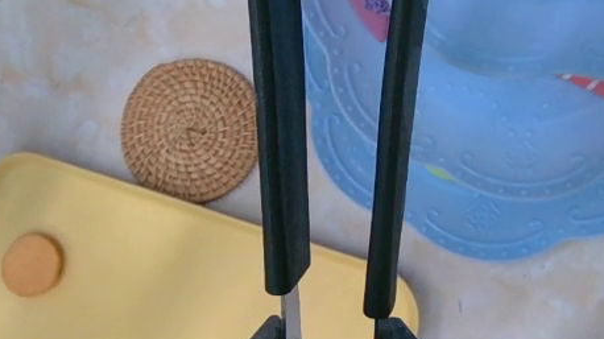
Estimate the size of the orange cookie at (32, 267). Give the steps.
Physical size: about 4.1 cm
Edges: (32, 234), (32, 296)
Size in the image = 296 - 234 = 62 px
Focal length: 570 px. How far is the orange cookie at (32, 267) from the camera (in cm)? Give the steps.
Distance = focal length * physical size / size in the image = 570 * 4.1 / 62 = 37.7 cm
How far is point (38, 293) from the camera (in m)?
0.378
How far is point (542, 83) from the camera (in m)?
0.256
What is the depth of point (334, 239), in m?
0.370
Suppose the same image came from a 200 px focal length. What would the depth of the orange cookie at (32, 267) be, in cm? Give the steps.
Distance = focal length * physical size / size in the image = 200 * 4.1 / 62 = 13.2 cm
